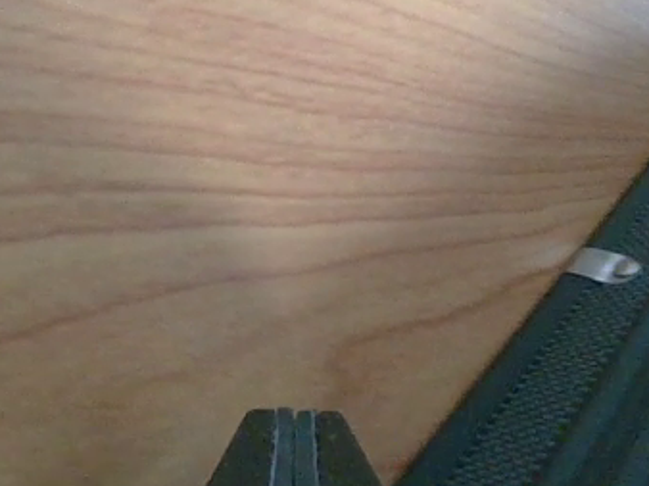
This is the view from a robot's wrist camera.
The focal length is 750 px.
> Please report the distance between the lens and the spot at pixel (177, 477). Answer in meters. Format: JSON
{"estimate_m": 0.101}
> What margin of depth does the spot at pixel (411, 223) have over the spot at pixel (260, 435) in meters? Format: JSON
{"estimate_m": 0.053}
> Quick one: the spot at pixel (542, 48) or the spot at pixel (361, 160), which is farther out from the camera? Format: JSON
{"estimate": "spot at pixel (542, 48)"}
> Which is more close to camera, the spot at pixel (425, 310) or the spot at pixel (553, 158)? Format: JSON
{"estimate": "spot at pixel (425, 310)"}
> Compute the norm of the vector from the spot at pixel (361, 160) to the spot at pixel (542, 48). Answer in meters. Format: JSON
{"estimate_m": 0.068}
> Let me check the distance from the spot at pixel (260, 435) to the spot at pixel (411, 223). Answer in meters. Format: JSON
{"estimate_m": 0.063}
